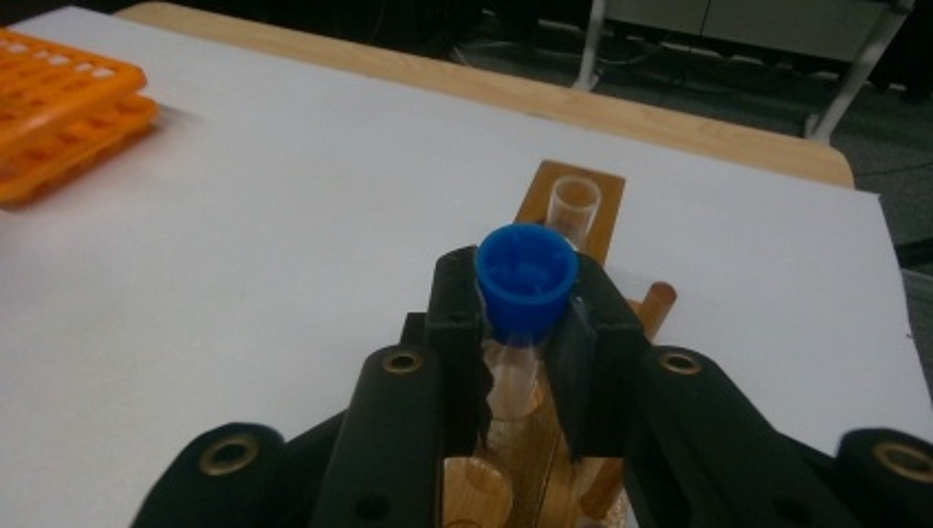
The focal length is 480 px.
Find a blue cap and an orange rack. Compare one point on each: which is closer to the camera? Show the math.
Blue cap: at (527, 258), depth ≈ 9.6 cm
Orange rack: at (73, 106), depth ≈ 30.4 cm
Depths: 9.6 < 30.4
Answer: blue cap
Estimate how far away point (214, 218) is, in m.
0.298
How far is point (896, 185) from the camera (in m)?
1.315
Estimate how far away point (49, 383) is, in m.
0.220
